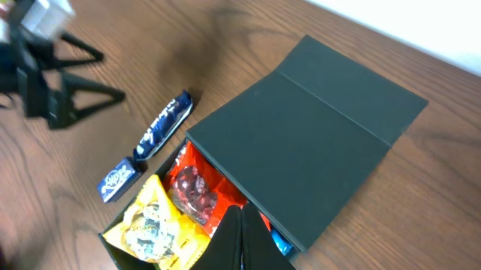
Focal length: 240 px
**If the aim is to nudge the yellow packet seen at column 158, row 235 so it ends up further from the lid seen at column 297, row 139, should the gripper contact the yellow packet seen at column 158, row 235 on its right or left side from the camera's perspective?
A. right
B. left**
A. right

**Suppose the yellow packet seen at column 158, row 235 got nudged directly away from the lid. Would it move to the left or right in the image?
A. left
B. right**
A. left

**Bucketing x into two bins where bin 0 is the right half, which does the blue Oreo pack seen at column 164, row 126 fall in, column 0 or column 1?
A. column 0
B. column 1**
B. column 1

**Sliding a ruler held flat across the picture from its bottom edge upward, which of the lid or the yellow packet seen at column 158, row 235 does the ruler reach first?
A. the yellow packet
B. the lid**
A. the yellow packet

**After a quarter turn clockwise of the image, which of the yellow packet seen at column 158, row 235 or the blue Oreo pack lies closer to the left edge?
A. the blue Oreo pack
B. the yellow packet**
B. the yellow packet

